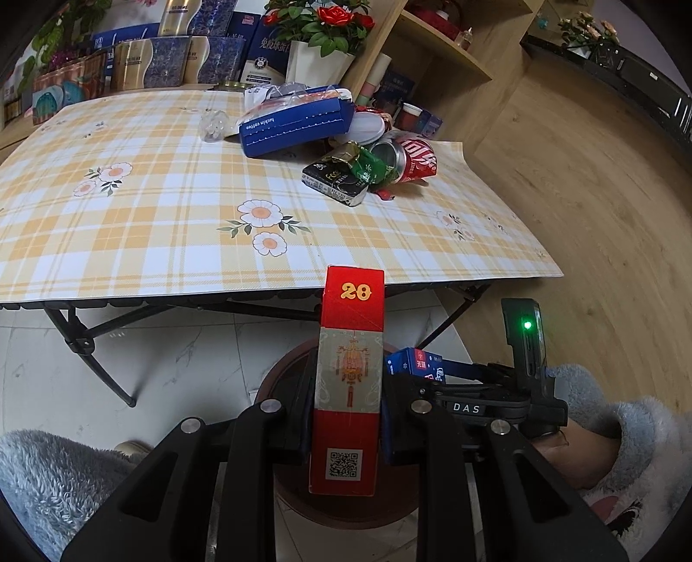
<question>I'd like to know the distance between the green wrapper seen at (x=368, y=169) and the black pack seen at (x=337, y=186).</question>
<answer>about 5 cm</answer>
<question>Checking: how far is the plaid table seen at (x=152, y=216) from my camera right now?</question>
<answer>about 17 cm</answer>
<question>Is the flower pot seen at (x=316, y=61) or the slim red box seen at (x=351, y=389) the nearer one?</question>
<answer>the slim red box</answer>
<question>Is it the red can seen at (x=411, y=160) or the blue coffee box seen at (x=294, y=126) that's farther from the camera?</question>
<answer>the red can</answer>
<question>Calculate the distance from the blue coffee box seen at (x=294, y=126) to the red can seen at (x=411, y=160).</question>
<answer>about 14 cm</answer>
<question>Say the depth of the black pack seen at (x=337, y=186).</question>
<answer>about 26 cm</answer>
